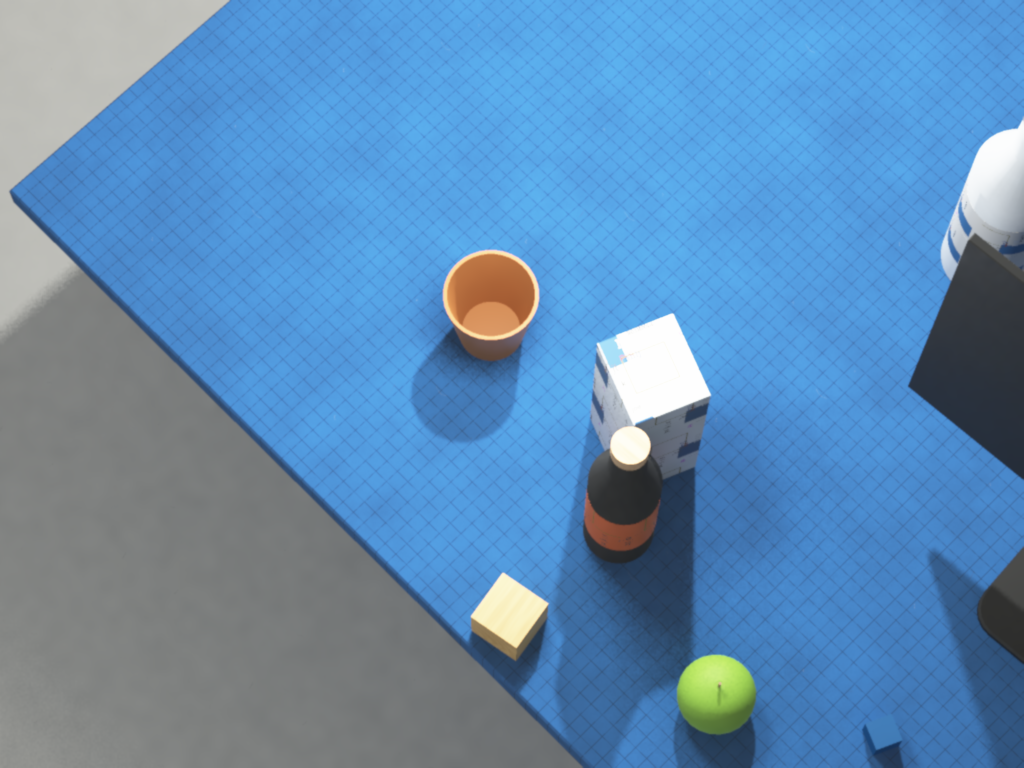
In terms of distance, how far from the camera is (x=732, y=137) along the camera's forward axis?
101.50 inches

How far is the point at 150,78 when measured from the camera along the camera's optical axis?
259.4cm

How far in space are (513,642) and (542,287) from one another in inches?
13.06

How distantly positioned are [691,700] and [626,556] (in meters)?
0.142

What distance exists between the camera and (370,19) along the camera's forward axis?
2.614 metres

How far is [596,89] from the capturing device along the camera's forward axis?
8.506 feet

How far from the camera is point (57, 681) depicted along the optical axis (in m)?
3.118

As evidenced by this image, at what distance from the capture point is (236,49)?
2.603 metres

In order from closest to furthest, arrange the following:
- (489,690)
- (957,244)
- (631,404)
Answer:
(631,404), (957,244), (489,690)

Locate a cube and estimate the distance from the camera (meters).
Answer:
(882, 734), 2.380 meters

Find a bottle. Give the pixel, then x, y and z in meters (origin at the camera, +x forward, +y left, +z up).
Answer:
(622, 498), at (2.301, -0.087, -0.090)

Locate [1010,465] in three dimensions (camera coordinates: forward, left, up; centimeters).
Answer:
(233.8, -40.0, -6.5)

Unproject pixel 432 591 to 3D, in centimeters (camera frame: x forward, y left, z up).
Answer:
(244.2, 6.7, -17.4)

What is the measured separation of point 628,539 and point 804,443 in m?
0.201

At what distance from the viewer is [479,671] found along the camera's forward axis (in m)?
3.124

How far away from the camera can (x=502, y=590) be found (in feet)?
7.858

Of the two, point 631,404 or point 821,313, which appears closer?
point 631,404

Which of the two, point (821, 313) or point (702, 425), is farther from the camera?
point (821, 313)

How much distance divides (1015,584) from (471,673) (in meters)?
0.842
